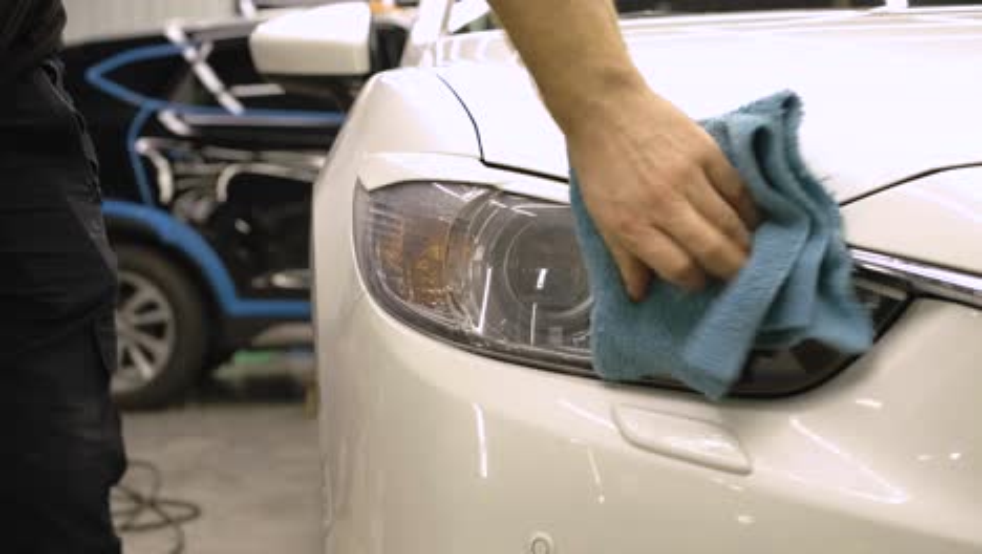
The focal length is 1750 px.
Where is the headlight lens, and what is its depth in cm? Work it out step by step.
Position in the image: (527, 280)
Edge pixels: (355, 238), (846, 364)
Size in the image = sqrt((846 - 355)**2 + (364 - 238)**2) = 507 px
Physical size ~ 39.4 cm
Distance = focal length * physical size / size in the image = 1750 * 39.4 / 507 = 136.0 cm
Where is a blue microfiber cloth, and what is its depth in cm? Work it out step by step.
Position in the image: (758, 292)
Edge pixels: (620, 380), (821, 187)
Size in the image = sqrt((821 - 620)**2 + (380 - 187)**2) = 279 px
Physical size ~ 19.6 cm
Distance = focal length * physical size / size in the image = 1750 * 19.6 / 279 = 122.9 cm
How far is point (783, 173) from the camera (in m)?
1.234
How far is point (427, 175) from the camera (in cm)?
139.9
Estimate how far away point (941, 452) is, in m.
1.213
